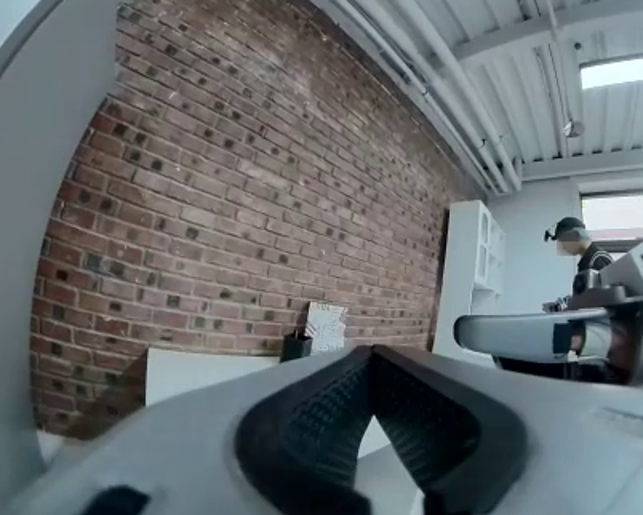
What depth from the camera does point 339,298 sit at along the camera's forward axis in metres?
1.207

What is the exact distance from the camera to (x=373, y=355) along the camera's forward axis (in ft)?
0.351

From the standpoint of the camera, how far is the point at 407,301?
5.083ft

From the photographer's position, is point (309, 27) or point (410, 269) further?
point (410, 269)

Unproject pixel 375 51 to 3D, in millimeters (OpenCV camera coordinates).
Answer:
(304, -1361, 1240)

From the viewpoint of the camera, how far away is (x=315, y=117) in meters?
1.058

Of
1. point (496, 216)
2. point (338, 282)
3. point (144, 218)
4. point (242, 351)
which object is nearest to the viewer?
point (144, 218)

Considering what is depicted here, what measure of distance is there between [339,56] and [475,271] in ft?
5.583

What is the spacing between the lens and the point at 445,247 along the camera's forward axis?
6.102 ft

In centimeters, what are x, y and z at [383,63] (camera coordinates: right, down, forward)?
(37.7, -133.6, 131.1)

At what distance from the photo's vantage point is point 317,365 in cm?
10.2

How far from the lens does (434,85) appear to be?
4.229ft

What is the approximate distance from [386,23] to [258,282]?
150.7 centimetres

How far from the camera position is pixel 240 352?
0.925m

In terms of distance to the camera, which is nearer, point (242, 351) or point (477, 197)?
point (242, 351)

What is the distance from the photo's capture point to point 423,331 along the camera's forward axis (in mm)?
1684

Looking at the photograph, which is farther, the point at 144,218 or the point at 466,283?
the point at 466,283

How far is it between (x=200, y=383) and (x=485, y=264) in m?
1.940

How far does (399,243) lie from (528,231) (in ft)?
6.508

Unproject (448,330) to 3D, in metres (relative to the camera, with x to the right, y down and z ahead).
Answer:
(0.914, 0.560, 1.599)

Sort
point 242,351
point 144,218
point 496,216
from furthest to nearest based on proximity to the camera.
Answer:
point 496,216, point 242,351, point 144,218

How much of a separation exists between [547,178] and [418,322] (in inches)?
96.63

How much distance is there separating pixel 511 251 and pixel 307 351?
8.590 feet
